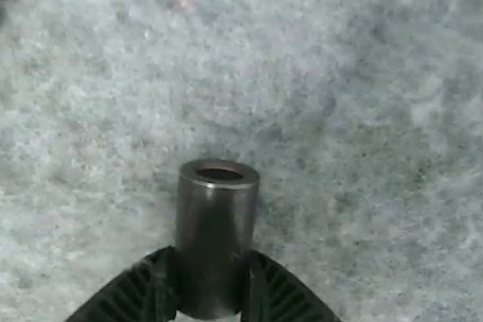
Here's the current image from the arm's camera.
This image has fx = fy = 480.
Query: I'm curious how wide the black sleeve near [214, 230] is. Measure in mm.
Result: A gripper closing on the black sleeve near [214, 230] needs an opening of about 18 millimeters.
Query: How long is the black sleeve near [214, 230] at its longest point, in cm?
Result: The object referred to as the black sleeve near [214, 230] is roughly 3.9 centimeters long.
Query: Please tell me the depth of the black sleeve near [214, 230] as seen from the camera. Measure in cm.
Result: The black sleeve near [214, 230] has a depth from the camera of 10.7 centimeters.
